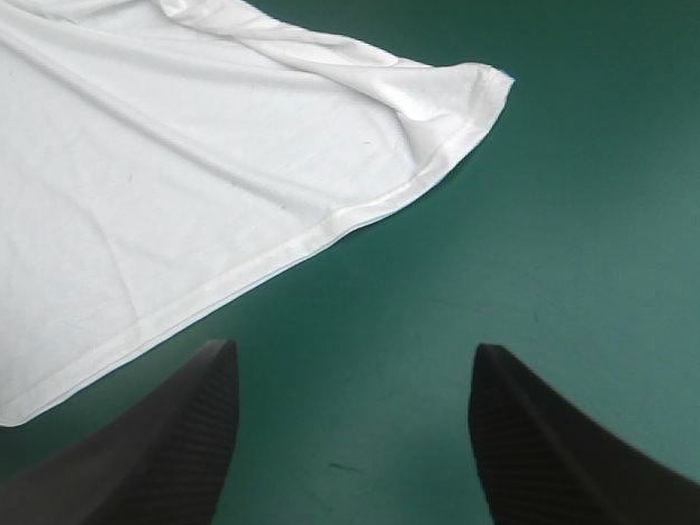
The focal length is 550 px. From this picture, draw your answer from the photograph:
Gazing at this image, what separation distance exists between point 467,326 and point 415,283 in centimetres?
4.7

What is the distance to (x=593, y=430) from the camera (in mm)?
87

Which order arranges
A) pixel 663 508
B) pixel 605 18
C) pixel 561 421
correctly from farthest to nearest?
pixel 605 18
pixel 561 421
pixel 663 508

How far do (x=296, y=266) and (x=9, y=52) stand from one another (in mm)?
373

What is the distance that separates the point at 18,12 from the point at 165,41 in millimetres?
170

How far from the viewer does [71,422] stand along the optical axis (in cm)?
40.6

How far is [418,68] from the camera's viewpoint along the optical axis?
0.457 meters

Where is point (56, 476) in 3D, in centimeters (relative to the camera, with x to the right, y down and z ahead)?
(-3.7, 2.7, 7.1)

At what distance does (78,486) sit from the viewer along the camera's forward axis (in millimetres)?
69

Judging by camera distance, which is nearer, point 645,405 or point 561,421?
point 561,421

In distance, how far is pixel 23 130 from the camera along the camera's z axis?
499 mm

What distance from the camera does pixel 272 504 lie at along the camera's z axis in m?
0.369

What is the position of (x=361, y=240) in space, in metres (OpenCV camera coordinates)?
(0.009, -0.017, 0.419)

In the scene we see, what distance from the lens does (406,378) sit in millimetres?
381

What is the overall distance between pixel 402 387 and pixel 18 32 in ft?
1.652

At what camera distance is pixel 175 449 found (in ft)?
0.280

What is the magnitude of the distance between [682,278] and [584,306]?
0.067 metres

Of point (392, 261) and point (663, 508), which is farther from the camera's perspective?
point (392, 261)

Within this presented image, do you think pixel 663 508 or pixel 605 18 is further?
pixel 605 18

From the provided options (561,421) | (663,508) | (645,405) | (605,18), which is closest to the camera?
(663,508)

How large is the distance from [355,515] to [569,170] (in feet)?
0.927

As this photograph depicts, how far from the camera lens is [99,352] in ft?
1.372

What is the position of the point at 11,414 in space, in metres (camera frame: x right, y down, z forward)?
(-0.247, 0.111, 0.415)
